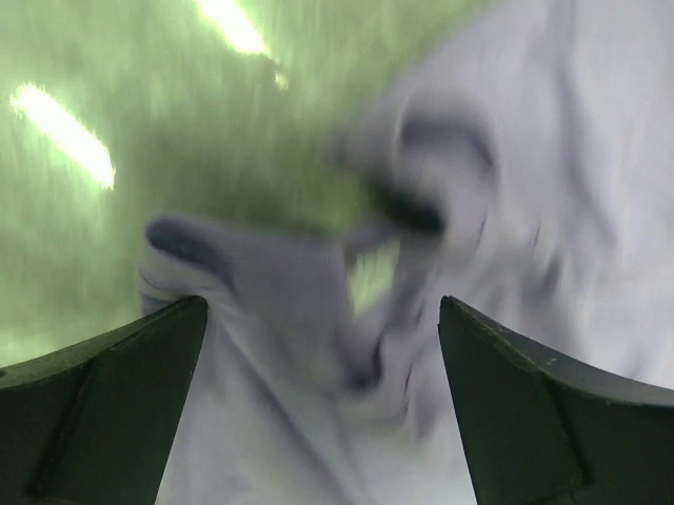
- viewer distance to the lavender cloth @ [530, 128]: 0.158 m
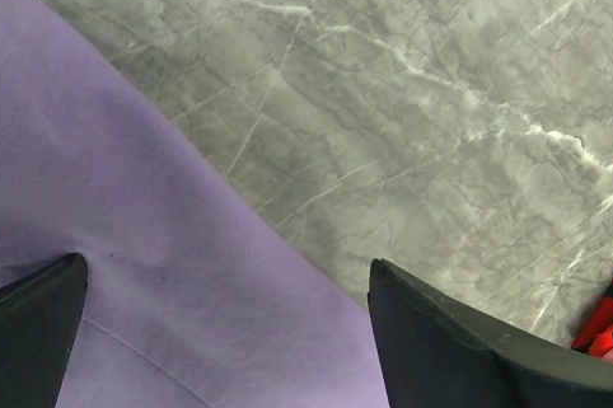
- viewer distance to the lavender cloth @ [0, 151]: 0.132 m
